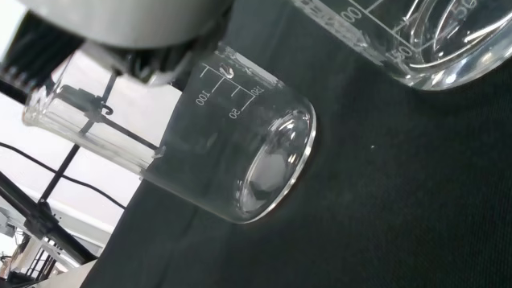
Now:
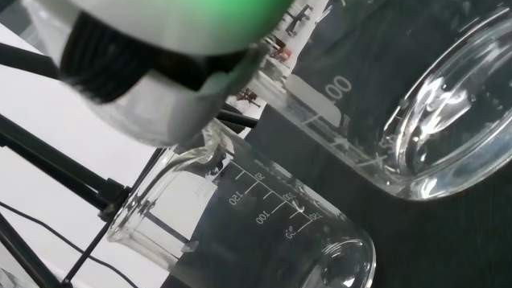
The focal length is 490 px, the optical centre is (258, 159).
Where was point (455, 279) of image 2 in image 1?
[384, 127]
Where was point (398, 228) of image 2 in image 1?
[337, 93]
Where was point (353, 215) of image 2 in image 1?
[299, 90]
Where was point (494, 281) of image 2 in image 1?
[420, 120]
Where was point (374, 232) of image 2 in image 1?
[317, 101]
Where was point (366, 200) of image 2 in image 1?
[311, 73]
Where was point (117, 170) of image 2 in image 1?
hidden
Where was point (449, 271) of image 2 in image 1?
[380, 121]
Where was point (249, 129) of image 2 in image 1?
hidden
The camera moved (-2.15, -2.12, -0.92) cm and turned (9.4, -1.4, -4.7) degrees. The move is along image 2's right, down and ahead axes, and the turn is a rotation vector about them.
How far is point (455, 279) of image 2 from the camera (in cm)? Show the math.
Same point in image 1: (384, 127)
Lens distortion: small
Without the rotation = (384, 127) rotated by (-9.4, 1.4, 4.7) degrees = (396, 219)
Shift in y = 219 - 279 = -60 px
Pixels from centre = 219 - 159 = 60 px
Depth = (focal length × move down - pixels from centre × move ahead) / shift = (490 × (-2.12) - 60 × (-0.92)) / (-60) = (-1038.8 - (-55.2)) / (-60) = -983.6 / (-60) = 16.4 cm
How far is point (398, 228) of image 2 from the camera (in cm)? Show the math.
Same point in image 1: (337, 93)
Lens distortion: small
Without the rotation = (337, 93) rotated by (-9.4, 1.4, 4.7) degrees = (351, 181)
Shift in x = 351 - 398 = -47 px
Pixels from centre = 351 - 258 = 93 px
Depth = (focal length × move right - pixels from centre × move ahead) / shift = (490 × (-2.15) - 93 × (-0.92)) / (-47) = (-1053.5 - (-85.56)) / (-47) = -967.94 / (-47) = 20.6 cm
